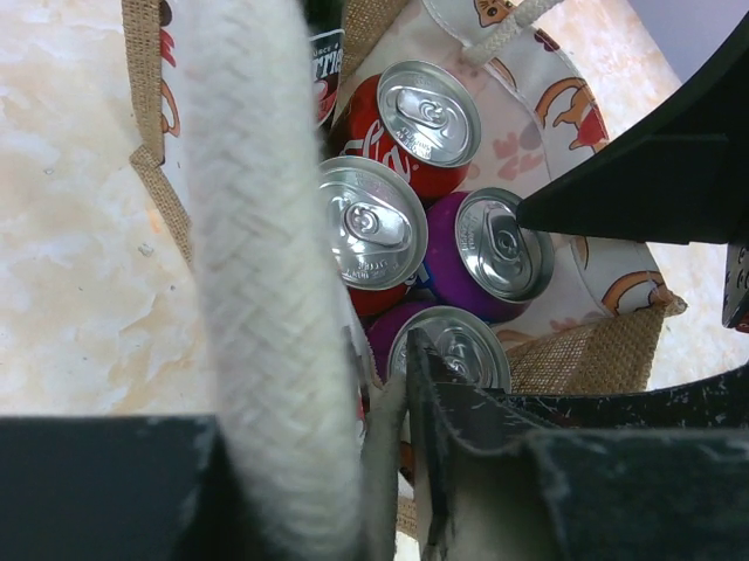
Can you tell me the distance from the gripper's fingers to the Coke can at pixel <410, 119>? Report lengths in cm. Reply in plain English.

The straight-line distance between the gripper tips and the Coke can at pixel <410, 119> is 9.9 cm.

How much left-right adjustment before the fingers are lined up with the purple can at pixel <487, 265>? Report lengths in cm. Reply in plain English.

Relative to the jaws, the side-to-side position of the purple can at pixel <487, 265> is 4.3 cm right.

What advance is still needed to bring the fingertips level with the purple can at pixel <487, 265>? Report lengths in cm. Reply in plain English.

Projected onto the approach axis, the distance from the fingertips to the purple can at pixel <487, 265> comes to 4.7 cm.

